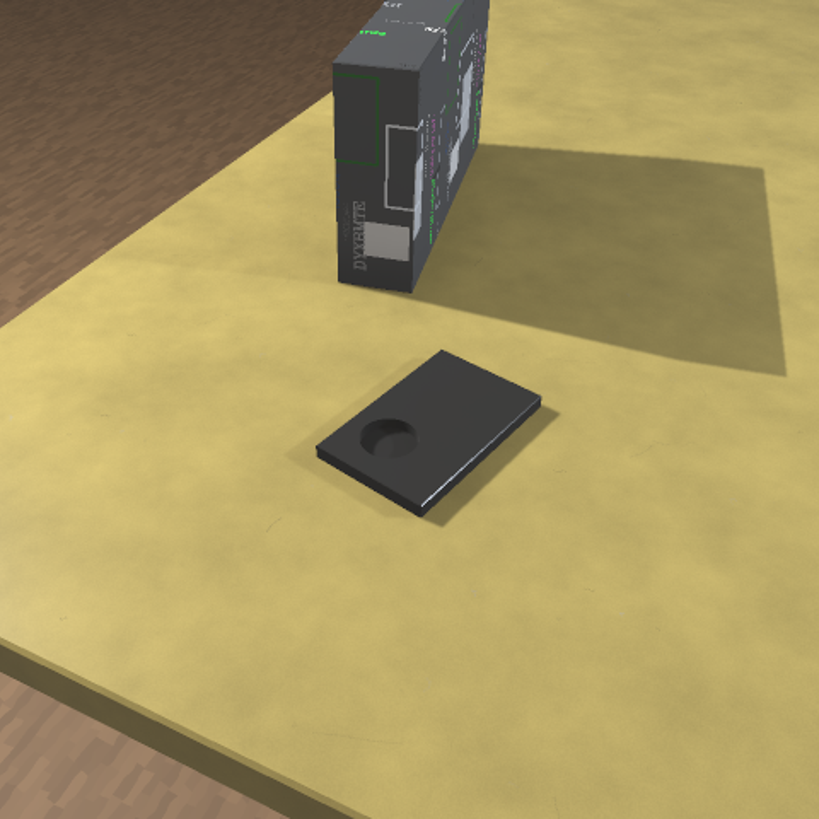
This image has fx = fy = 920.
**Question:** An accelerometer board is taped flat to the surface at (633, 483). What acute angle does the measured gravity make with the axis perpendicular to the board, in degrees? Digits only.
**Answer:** 0

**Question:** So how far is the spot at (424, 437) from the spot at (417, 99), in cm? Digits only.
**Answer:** 19.2

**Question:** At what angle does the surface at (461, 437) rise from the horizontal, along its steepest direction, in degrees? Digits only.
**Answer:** 0

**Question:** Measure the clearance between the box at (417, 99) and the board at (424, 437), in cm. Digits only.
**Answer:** 7.3

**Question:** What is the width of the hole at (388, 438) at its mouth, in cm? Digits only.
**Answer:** 3.1

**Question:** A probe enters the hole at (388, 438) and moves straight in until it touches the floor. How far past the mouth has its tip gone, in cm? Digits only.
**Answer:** 0.6

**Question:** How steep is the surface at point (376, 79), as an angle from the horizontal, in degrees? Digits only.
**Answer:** 90

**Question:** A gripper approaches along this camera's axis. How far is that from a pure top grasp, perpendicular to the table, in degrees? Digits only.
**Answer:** 50

